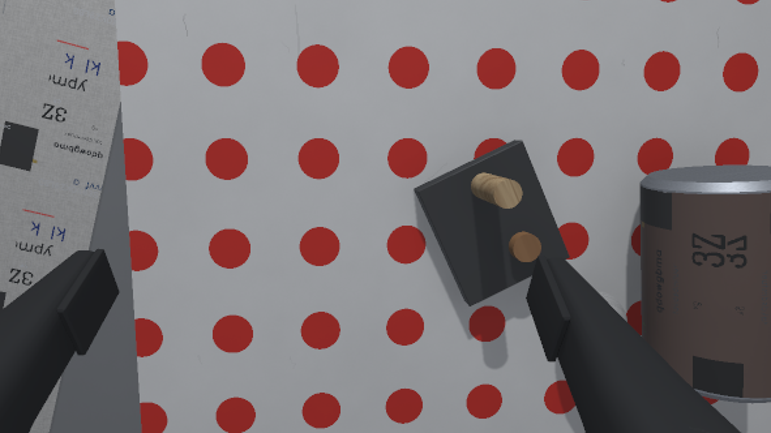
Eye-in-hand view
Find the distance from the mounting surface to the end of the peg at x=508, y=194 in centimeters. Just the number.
3.5
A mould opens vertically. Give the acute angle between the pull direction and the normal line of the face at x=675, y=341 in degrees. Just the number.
71
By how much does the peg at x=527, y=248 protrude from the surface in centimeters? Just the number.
0.7
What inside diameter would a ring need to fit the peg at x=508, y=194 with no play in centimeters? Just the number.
1.4
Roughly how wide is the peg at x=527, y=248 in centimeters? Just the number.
1.6
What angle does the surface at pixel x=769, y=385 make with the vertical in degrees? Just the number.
82
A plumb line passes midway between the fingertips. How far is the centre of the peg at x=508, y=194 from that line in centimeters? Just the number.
9.2
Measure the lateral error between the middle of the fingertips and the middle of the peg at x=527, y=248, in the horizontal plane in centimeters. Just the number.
11.9
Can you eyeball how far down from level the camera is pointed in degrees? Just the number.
77
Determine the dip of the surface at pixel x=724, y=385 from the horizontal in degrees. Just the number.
37
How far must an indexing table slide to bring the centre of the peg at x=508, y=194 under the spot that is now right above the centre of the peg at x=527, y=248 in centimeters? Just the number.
4.2
